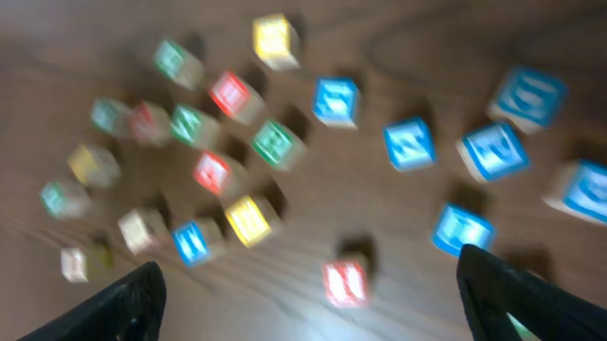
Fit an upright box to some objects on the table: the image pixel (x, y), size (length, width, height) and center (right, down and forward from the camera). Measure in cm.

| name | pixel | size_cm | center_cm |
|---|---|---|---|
| blue cube | [336, 100] | [3.6, 3.6, 3.0] | [3.0, -5.5, 26.0] |
| green cube | [275, 143] | [3.4, 3.3, 3.0] | [-2.0, -2.2, 27.6] |
| yellow cube | [251, 219] | [3.9, 3.6, 3.0] | [-4.1, 4.4, 27.9] |
| yellow cube | [275, 41] | [6.0, 3.6, 3.1] | [-2.1, -12.4, 28.2] |
| red cube | [221, 175] | [3.6, 3.3, 3.0] | [-7.8, 0.2, 29.4] |
| red cube | [231, 94] | [3.9, 3.3, 3.0] | [-6.0, -6.8, 29.2] |
| green cube | [193, 128] | [3.6, 3.3, 3.0] | [-10.8, -4.3, 30.7] |
| green cube | [169, 59] | [7.0, 3.1, 3.1] | [-14.2, -12.3, 32.4] |

